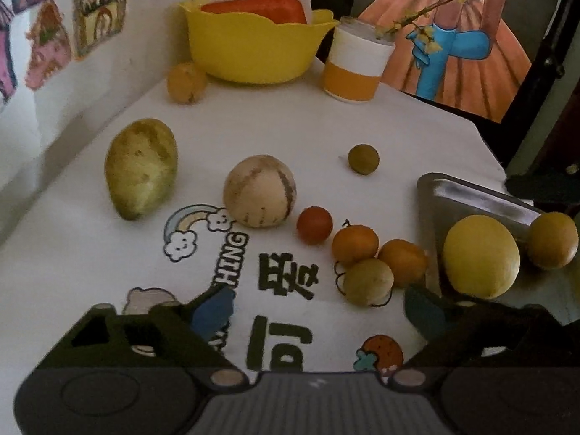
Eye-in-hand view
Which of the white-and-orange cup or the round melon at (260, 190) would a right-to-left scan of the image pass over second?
the round melon

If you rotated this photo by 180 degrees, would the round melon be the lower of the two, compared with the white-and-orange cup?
no

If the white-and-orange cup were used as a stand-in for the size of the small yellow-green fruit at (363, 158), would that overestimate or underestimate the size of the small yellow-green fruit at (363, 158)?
overestimate

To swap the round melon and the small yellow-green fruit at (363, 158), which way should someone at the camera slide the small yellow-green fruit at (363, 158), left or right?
left

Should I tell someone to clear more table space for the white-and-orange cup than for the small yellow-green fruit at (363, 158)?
yes

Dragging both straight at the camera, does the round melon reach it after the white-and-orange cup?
no

